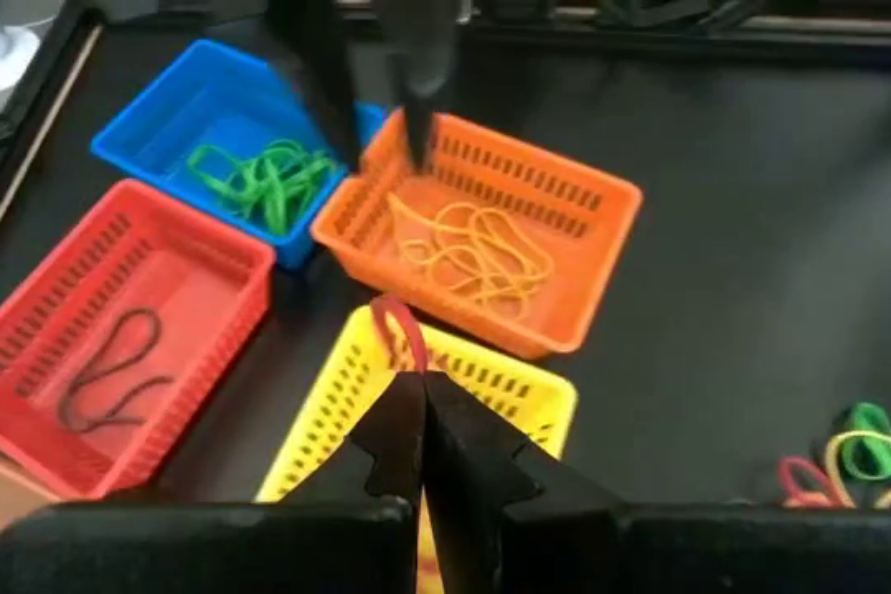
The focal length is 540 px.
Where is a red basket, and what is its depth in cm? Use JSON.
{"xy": [104, 357], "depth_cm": 32.5}
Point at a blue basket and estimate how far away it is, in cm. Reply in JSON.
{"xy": [238, 141], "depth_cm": 39.2}
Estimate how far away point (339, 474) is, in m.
0.064
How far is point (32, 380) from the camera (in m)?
0.308
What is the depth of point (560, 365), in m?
0.312
